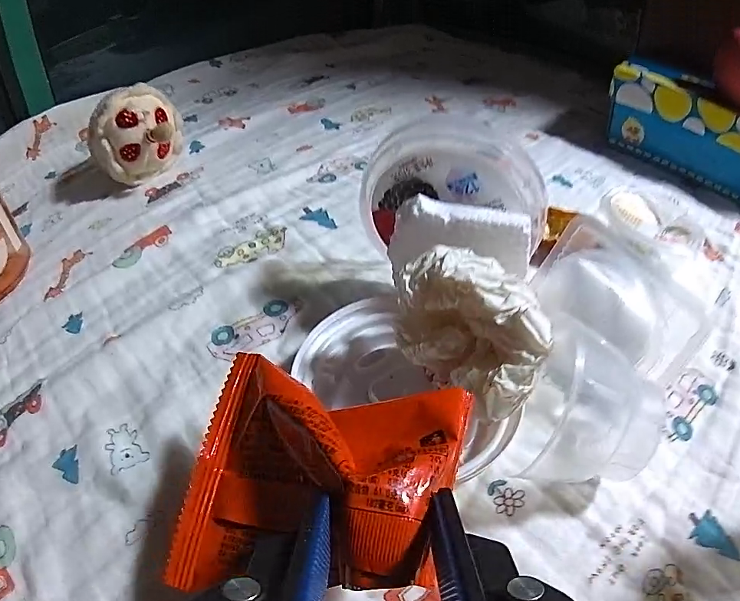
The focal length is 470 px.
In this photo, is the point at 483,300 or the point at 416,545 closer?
the point at 416,545

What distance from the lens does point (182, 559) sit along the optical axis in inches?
4.89

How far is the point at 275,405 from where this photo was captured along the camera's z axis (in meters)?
0.142

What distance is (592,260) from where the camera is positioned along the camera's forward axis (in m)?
0.203

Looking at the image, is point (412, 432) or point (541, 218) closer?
point (412, 432)

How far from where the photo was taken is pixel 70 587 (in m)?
0.137

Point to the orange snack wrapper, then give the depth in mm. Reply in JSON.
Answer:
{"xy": [325, 468], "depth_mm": 121}

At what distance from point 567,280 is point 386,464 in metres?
0.129

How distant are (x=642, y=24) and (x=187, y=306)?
571 millimetres

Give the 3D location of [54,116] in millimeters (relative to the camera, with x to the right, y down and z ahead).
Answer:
(-347, -224, 416)

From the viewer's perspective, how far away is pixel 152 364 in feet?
0.729

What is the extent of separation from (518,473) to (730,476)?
0.108 m

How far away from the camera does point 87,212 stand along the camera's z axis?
13.60 inches

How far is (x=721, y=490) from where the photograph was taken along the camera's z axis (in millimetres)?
155

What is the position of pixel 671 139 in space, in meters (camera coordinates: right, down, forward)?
(0.268, -0.159, 0.350)

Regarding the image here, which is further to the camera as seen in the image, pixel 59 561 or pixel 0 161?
pixel 0 161

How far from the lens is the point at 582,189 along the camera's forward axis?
0.336 m

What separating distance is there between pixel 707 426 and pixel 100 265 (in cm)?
37.6
